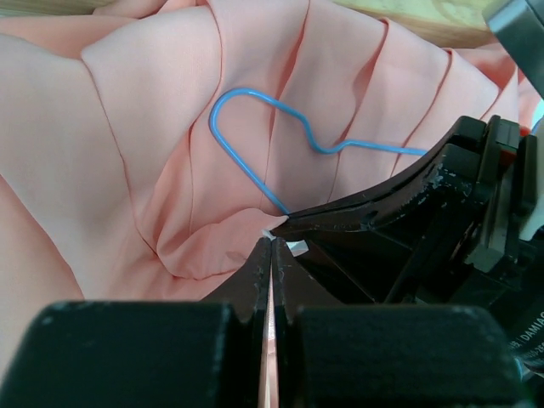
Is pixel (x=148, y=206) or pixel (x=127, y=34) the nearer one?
Pixel (x=127, y=34) sits closer.

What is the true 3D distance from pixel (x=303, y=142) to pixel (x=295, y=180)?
It's about 2.7 cm.

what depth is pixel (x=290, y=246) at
19.5 cm or so.

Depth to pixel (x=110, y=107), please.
Approximately 15.3 cm.

